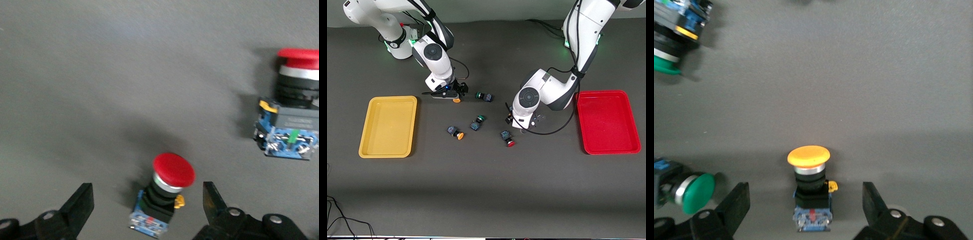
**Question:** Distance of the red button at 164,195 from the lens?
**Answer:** 0.171 metres.

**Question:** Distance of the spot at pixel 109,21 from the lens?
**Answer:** 0.153 metres.

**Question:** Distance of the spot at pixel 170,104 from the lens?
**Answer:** 0.169 metres.

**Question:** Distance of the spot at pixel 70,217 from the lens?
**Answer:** 0.115 metres.

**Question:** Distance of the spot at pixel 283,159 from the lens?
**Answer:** 0.174 metres.

